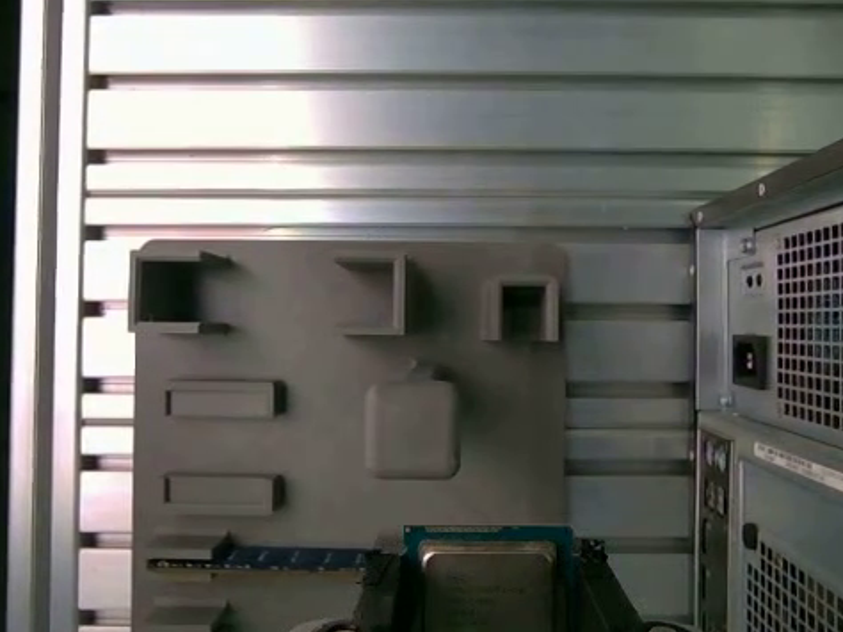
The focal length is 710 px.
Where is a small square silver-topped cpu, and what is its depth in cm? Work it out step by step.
Pixel: (489, 609)
Edges: (422, 616), (555, 616)
Size in the image = 555 - 422 = 133 px
Actual size ≈ 2.8 cm
Distance from the camera = focal length · actual size / size in the image = 710 · 2.8 / 133 = 14.9 cm
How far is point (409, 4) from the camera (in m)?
0.37
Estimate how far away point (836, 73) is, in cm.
36.5
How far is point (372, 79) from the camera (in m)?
0.37
